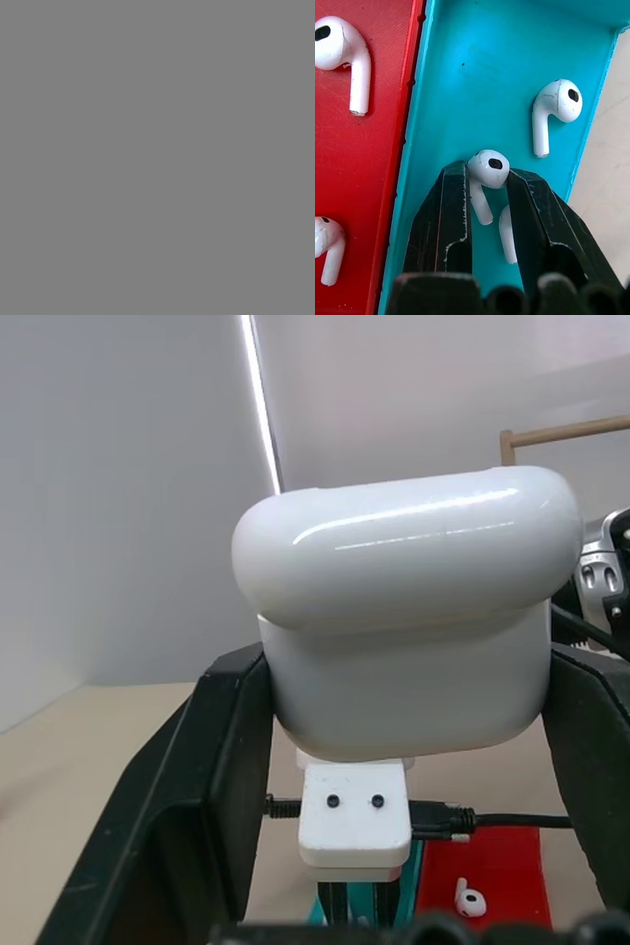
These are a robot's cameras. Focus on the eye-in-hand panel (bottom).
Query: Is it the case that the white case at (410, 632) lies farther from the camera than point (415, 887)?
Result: no
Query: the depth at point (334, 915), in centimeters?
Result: 25.8 centimeters
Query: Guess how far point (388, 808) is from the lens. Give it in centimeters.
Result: 22.5 centimeters
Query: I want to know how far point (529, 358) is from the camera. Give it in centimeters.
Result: 89.0 centimeters
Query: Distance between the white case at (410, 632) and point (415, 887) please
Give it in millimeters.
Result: 251 millimeters
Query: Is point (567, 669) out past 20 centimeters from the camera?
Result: no
